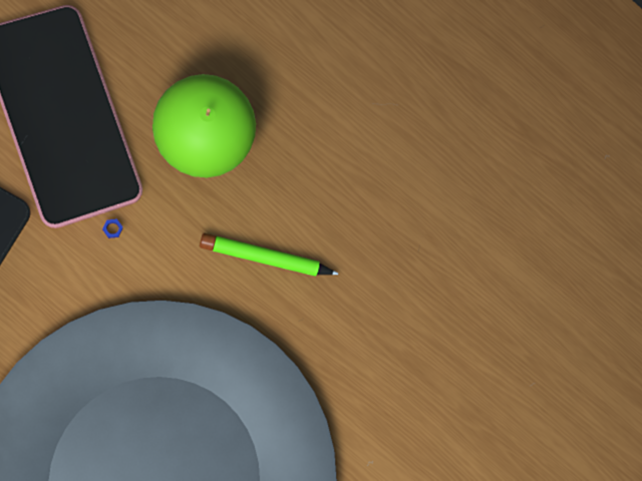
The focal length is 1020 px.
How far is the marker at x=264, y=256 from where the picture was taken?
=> 760 mm
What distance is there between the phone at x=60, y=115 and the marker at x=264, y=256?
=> 182 mm
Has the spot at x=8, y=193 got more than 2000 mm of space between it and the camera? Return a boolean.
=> false
